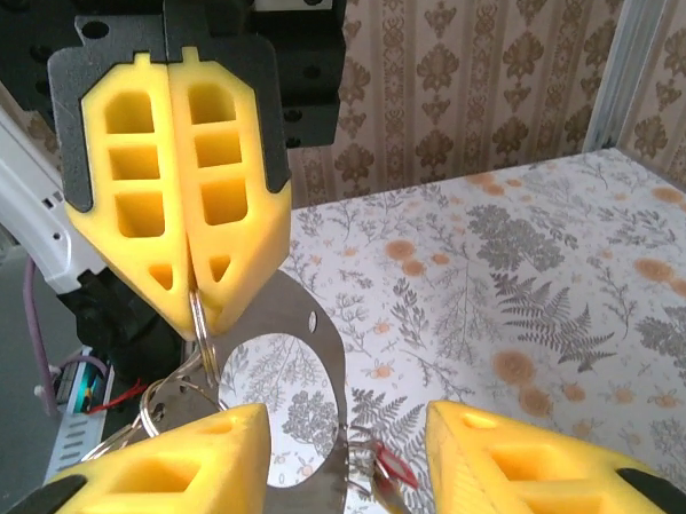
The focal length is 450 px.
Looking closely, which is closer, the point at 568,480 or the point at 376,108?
the point at 568,480

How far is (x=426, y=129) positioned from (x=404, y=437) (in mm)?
516

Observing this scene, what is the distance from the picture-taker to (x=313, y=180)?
75.7cm

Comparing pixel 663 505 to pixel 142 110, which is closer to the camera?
pixel 663 505

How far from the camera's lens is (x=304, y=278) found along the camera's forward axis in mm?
574

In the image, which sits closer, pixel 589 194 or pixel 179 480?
pixel 179 480

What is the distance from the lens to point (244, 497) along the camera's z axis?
0.074 meters

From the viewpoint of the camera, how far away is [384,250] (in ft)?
1.979

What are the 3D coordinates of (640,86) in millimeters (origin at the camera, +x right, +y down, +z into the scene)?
(494, -283, 731)

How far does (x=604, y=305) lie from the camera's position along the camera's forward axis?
1.638ft

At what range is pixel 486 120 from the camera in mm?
759

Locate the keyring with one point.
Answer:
[330, 356]

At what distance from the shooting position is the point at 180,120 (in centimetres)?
10.3

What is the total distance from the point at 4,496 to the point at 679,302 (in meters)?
0.700

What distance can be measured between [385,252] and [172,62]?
1.666 feet

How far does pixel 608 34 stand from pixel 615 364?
1.828 ft

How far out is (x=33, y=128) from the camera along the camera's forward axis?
58.7cm

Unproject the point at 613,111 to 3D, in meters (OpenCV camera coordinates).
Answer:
(0.474, -0.255, 0.775)
